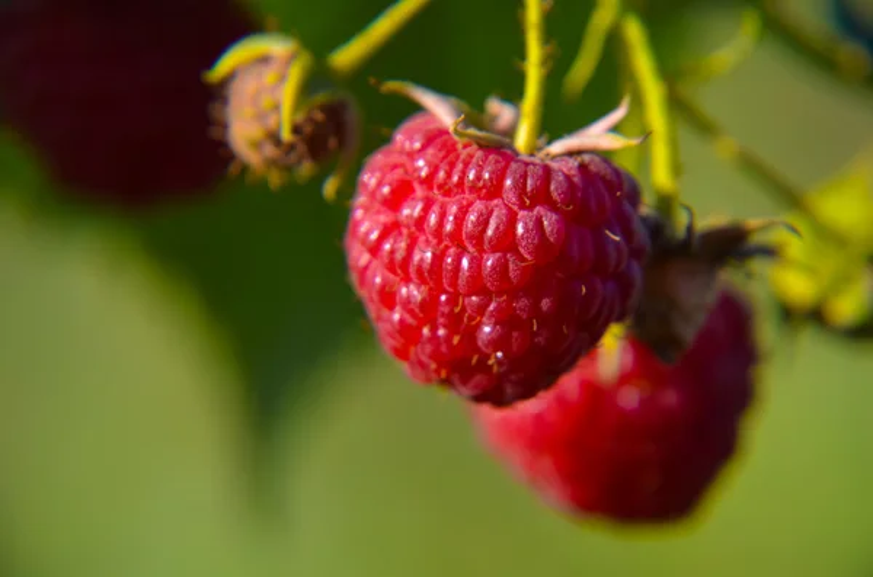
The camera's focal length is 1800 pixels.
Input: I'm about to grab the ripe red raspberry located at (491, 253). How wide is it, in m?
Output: About 0.017 m.
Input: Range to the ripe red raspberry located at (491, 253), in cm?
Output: About 10.3 cm.
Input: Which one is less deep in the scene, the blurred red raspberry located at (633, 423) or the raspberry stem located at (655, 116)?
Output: The raspberry stem.
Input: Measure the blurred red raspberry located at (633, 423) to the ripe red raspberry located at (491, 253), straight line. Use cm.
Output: About 3.6 cm.
